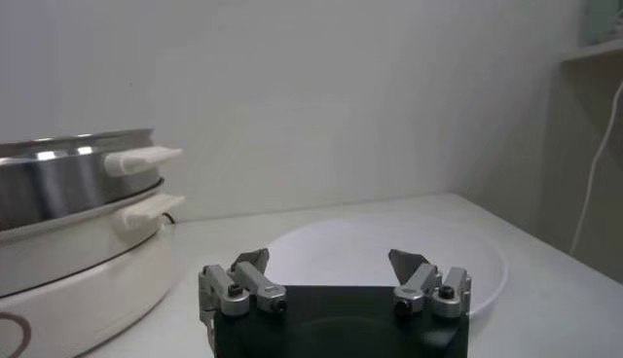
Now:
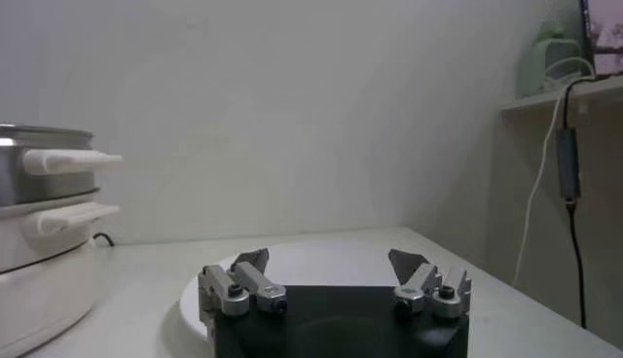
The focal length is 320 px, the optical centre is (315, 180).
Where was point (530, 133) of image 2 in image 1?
[595, 85]
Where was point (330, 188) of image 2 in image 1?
[374, 158]
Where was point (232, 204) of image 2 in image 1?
[279, 180]
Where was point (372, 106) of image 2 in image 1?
[415, 70]
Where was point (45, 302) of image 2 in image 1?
[137, 284]
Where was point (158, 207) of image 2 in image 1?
[211, 186]
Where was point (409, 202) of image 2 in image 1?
[456, 168]
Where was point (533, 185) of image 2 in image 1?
[597, 142]
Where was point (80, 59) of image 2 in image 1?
[126, 50]
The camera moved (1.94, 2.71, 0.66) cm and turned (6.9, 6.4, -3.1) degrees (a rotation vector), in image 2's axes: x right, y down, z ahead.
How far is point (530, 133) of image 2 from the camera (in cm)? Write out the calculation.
In image 1: (595, 85)
Lens distortion: small
Corrected for the turn = (595, 85) rotated by (-6.9, -6.4, 3.1) degrees = (535, 144)
Disparity in y = 144 - 133 = 11 px
Pixels from centre = 144 - 180 = -36 px
Depth = (focal length · move down - pixels from centre · move ahead) / disparity = (320 · 2.71 - (-36) · 0.66) / 11 = (867.2 - (-23.76)) / 11 = 890.96 / 11 = 81.0 cm
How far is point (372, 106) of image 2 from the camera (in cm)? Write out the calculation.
In image 1: (415, 70)
Lens distortion: small
Corrected for the turn = (415, 70) rotated by (-6.9, -6.4, 3.1) degrees = (379, 118)
Disparity in y = 118 - 106 = 12 px
Pixels from centre = 118 - 180 = -62 px
Depth = (focal length · move down - pixels from centre · move ahead) / disparity = (320 · 2.71 - (-62) · 0.66) / 12 = (867.2 - (-40.92)) / 12 = 908.12 / 12 = 75.7 cm
